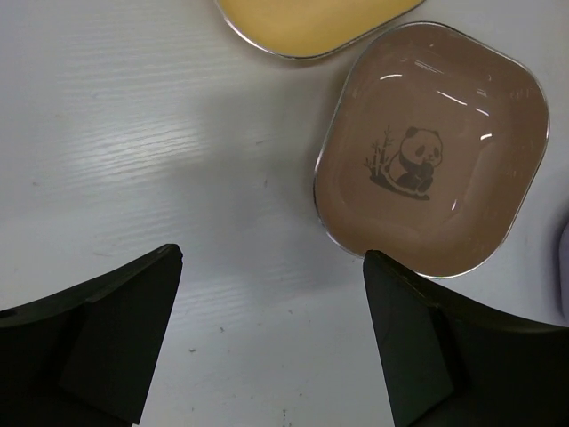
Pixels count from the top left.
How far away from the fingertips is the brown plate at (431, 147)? Looks like 16.1 centimeters.
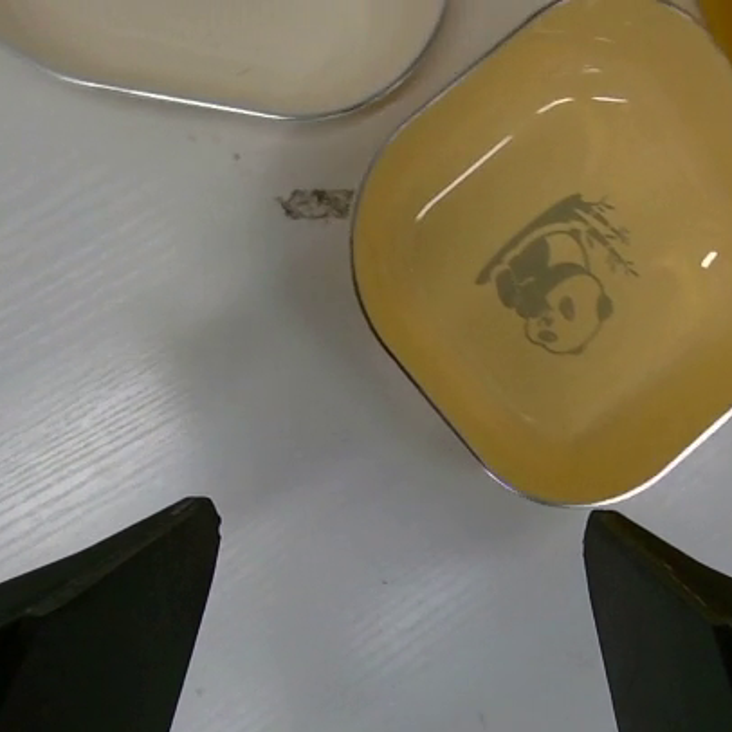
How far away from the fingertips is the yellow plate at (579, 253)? Looks like 15.1 centimeters.
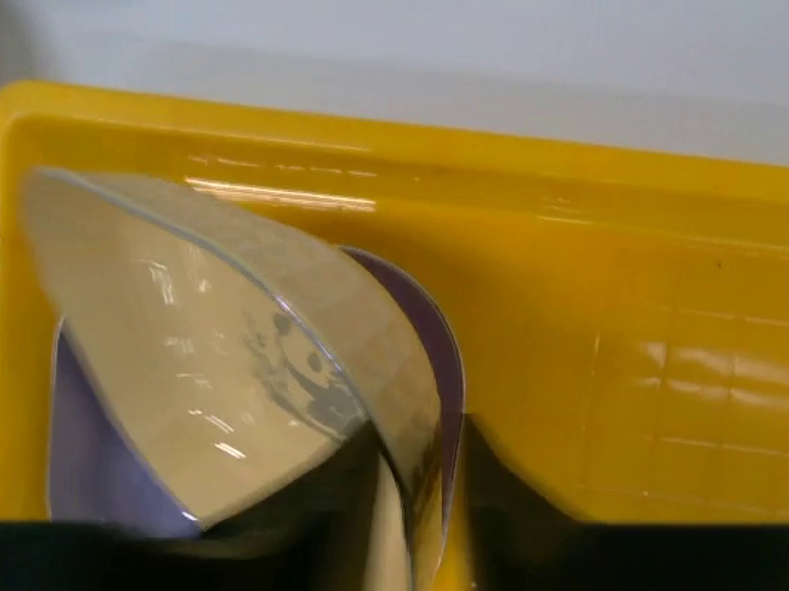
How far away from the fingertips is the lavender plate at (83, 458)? Looks like 13.6 centimeters.
